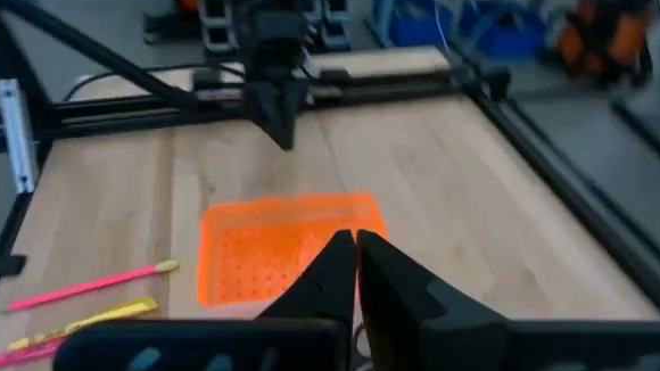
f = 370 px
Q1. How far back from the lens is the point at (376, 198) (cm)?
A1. 51.7 centimeters

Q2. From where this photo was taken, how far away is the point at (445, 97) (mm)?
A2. 702 millimeters

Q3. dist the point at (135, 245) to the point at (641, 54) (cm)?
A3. 289.9 centimeters

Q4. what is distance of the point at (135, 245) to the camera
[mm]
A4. 438 millimeters

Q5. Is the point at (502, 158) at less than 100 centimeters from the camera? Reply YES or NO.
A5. YES

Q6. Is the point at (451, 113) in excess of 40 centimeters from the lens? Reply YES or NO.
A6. YES

